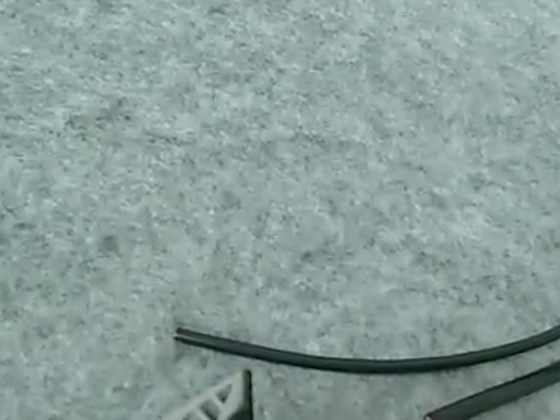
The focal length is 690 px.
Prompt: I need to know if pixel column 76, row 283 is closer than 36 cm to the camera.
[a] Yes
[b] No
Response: a

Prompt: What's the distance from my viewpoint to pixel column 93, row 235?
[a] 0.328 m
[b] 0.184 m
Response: b

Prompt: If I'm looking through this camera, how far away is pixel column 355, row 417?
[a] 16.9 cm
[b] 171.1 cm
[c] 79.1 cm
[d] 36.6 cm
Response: a

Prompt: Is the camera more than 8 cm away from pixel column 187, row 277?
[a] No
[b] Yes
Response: b

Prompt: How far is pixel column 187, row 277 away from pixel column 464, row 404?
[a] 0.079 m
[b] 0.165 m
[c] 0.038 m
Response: a

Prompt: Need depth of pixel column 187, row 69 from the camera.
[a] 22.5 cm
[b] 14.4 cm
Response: a

